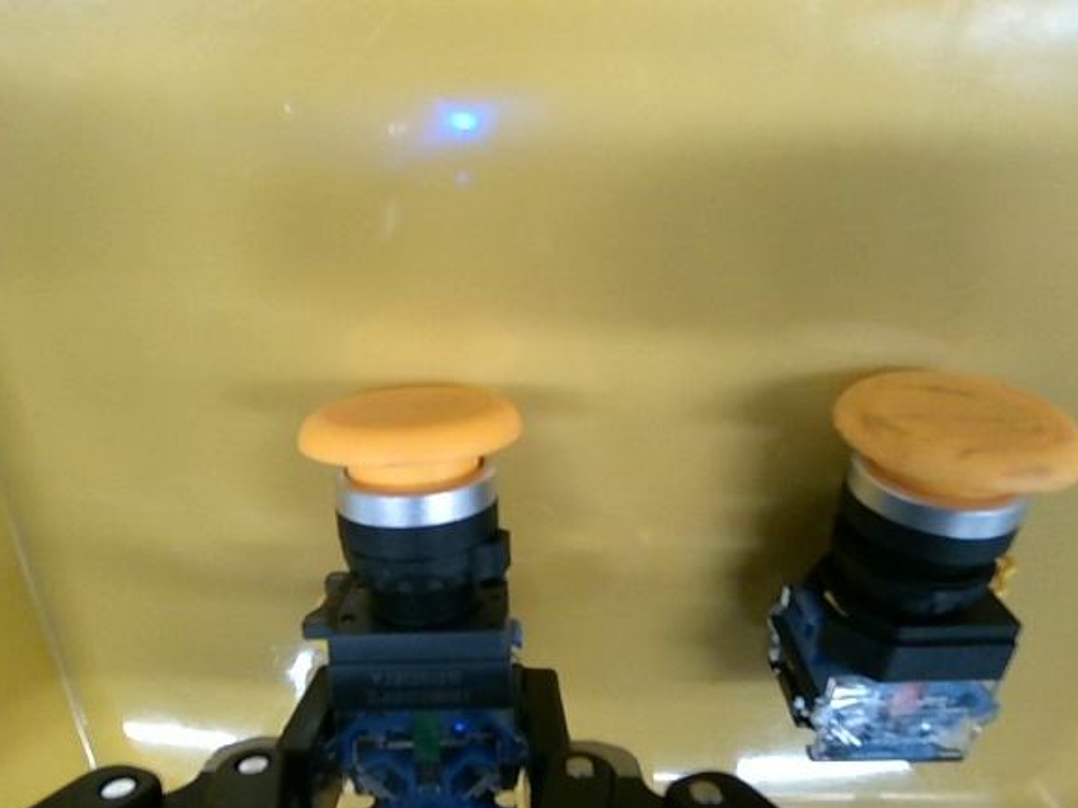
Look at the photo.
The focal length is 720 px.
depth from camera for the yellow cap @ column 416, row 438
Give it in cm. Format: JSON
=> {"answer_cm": 12.3}
